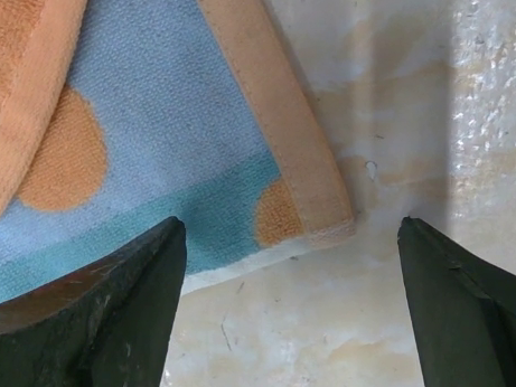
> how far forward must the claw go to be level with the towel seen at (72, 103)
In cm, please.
2.4 centimetres.
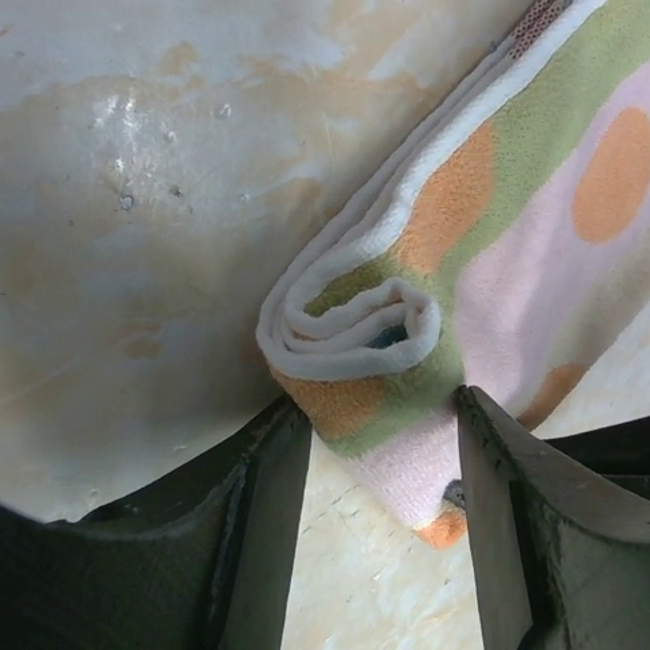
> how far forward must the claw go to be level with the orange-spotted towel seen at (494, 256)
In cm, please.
3.9 centimetres.
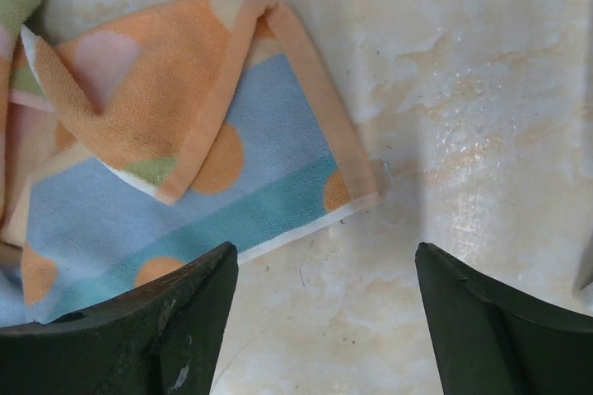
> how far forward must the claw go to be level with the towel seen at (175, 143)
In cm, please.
7.1 centimetres.
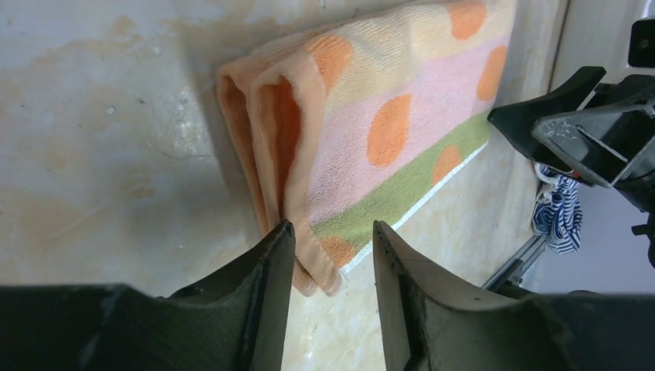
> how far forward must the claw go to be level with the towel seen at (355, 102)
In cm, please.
4.6 centimetres.
